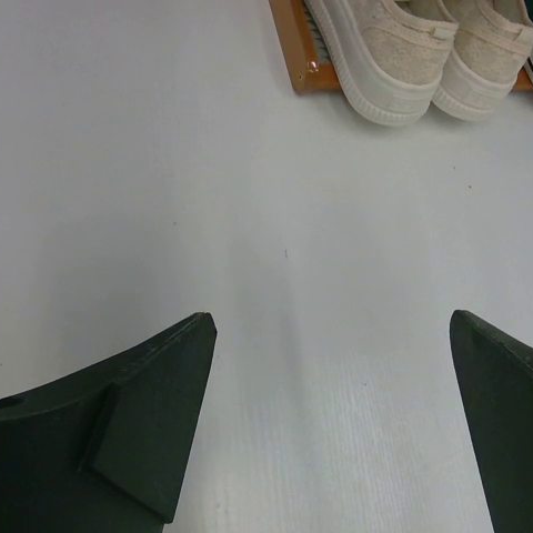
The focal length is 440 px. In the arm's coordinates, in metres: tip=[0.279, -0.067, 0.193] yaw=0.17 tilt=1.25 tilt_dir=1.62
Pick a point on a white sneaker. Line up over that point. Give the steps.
White sneaker: at (390, 49)
Where the gripper would land: (250, 377)
Gap right in the image ≈ 0.075 m
Gap up in the image ≈ 0.233 m
Image right, in the arm's axes = (cos(yaw), sin(yaw)) = (cos(0.17), sin(0.17)) = (0.986, 0.169)
Image up, in the arm's axes = (-sin(yaw), cos(yaw)) = (-0.169, 0.986)
Move = gap right × image right + gap up × image up = 0.075 × (0.986, 0.169) + 0.233 × (-0.169, 0.986) = (0.035, 0.242) m
Target = tip + move = (0.279, -0.067) + (0.035, 0.242) = (0.314, 0.175) m
Distance to move = √(0.035² + 0.242²) = 0.245 m
Lined up already (within 0.02 m)? 0.245 ≥ 0.02, so no
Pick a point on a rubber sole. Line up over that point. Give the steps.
Rubber sole: at (386, 100)
Where the gripper would land: (250, 377)
Gap right in the image ≈ 0.088 m
Gap up in the image ≈ 0.215 m
Image right, in the arm's axes = (cos(yaw), sin(yaw)) = (cos(0.17), sin(0.17)) = (0.986, 0.169)
Image up, in the arm's axes = (-sin(yaw), cos(yaw)) = (-0.169, 0.986)
Move = gap right × image right + gap up × image up = 0.088 × (0.986, 0.169) + 0.215 × (-0.169, 0.986) = (0.050, 0.227) m
Target = tip + move = (0.279, -0.067) + (0.050, 0.227) = (0.329, 0.160) m
Distance to move = √(0.050² + 0.227²) = 0.232 m
Lined up already (within 0.02 m)? 0.232 ≥ 0.02, so no
